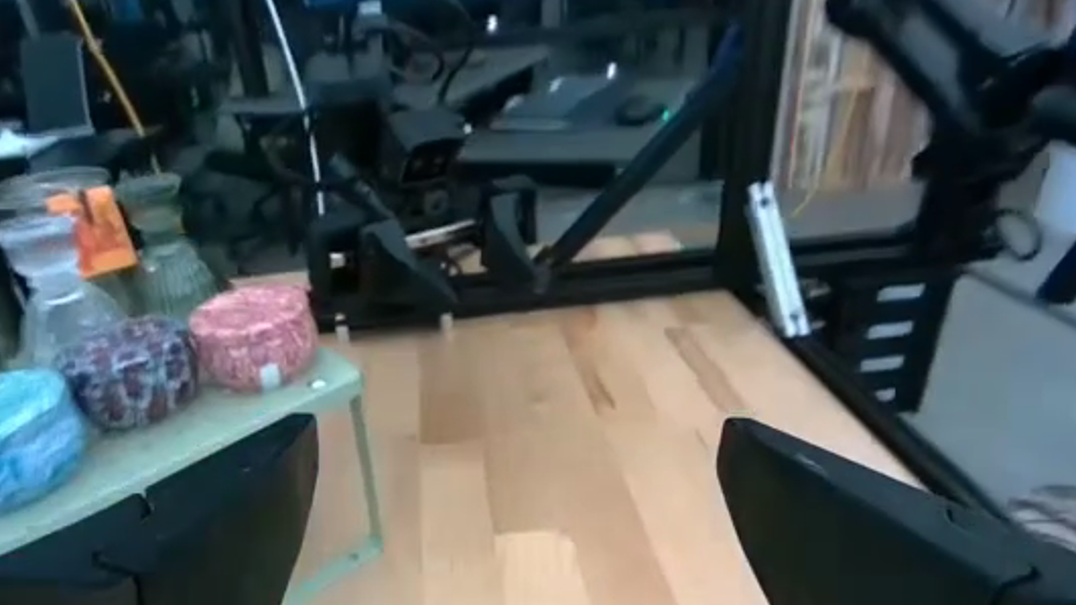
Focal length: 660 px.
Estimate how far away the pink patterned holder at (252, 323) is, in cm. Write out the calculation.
Physical span ≈ 5.9 cm
Edge pixels: (198, 354), (313, 322)
Span in the image = sqrt((313 - 198)^2 + (354 - 322)^2) = 119 px
Distance = focal length * physical span / span in the image = 660 * 5.9 / 119 = 32.7 cm
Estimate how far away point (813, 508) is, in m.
0.08
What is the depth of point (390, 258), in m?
0.44
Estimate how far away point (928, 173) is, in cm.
67.9
